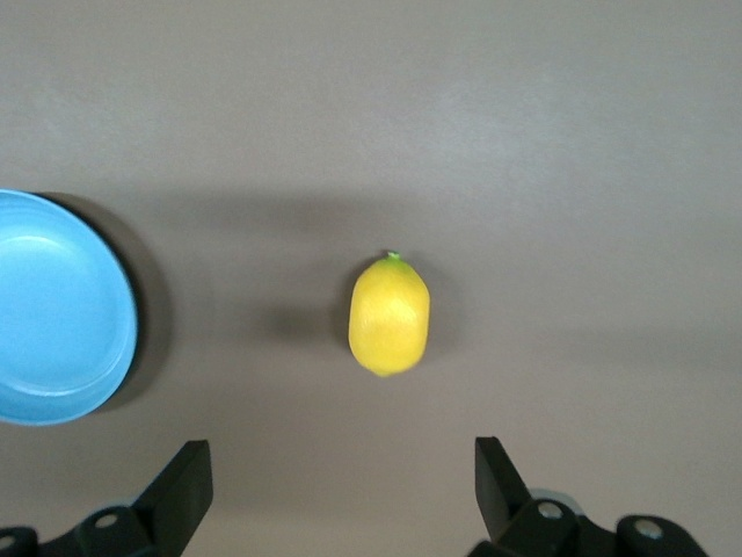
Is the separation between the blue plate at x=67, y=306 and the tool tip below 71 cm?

yes

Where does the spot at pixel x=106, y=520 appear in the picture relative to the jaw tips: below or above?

below

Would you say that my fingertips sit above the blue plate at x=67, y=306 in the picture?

no

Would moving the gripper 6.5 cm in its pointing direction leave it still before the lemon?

yes

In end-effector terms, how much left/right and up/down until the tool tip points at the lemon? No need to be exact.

right 2 cm / up 3 cm

